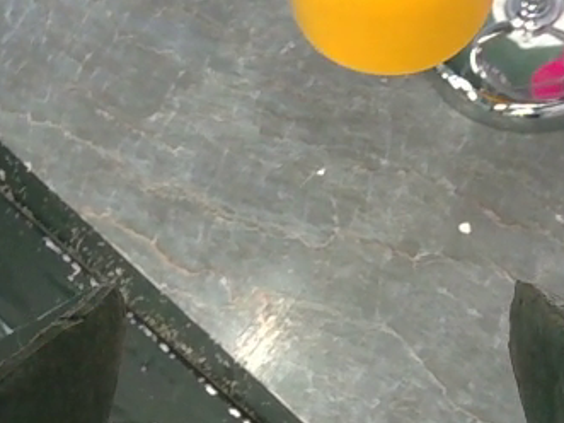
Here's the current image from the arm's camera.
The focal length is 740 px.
Question: Figure out whether the spot at (77, 94) or the spot at (218, 318) is nearer the camera.
Answer: the spot at (218, 318)

Question: Let me know the depth of the spot at (460, 200).
Answer: 0.444m

Question: distance the spot at (77, 94) and the spot at (460, 200)
Answer: 0.285m

Question: How far does the camera sit from the spot at (421, 297)?
Answer: 0.434m

Question: What depth does the camera see the spot at (547, 362) at?
Answer: 0.122m

